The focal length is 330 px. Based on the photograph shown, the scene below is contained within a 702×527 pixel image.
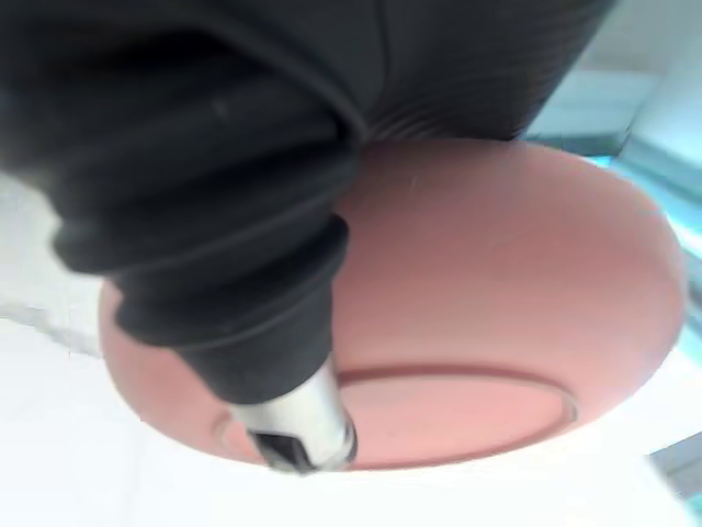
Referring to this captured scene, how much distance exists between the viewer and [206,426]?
0.437 feet

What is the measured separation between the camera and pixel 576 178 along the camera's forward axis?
0.275ft

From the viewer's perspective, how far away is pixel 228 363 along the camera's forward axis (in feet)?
0.24

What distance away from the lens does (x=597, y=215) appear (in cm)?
8.5

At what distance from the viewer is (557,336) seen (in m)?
0.09

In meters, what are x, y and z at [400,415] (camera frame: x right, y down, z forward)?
(0.031, 0.072, 0.174)

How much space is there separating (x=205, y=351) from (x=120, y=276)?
2.2cm

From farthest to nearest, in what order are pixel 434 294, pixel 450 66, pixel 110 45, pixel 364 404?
1. pixel 364 404
2. pixel 434 294
3. pixel 450 66
4. pixel 110 45

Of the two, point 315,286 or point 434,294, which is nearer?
point 315,286

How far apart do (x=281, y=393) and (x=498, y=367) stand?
0.201ft

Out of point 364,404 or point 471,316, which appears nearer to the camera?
point 471,316

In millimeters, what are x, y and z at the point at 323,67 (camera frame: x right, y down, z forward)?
(-3, -31, 49)

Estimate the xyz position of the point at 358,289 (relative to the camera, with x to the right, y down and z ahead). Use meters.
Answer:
(0.004, 0.003, 0.089)

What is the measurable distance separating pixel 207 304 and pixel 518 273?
2.89 inches

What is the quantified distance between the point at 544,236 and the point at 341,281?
0.171 ft

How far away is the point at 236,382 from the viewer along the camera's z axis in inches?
3.13

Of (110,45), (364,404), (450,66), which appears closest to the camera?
(110,45)

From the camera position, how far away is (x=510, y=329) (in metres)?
0.09

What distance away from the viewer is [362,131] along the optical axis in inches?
2.41

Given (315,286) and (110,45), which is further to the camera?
(315,286)

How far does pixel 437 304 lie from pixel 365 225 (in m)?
0.03

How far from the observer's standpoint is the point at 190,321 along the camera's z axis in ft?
0.20
